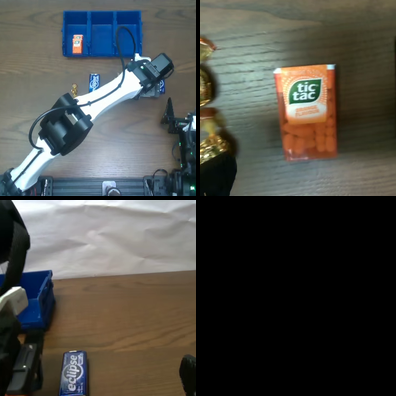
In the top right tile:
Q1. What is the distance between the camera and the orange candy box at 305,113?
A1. 113 millimetres.

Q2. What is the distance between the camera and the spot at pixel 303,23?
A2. 120 millimetres.

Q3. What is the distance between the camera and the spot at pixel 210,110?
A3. 129 millimetres.

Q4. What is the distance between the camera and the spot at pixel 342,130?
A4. 132 millimetres.

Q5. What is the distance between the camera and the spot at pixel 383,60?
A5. 124 millimetres.

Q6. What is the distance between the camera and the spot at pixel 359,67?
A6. 125 millimetres.

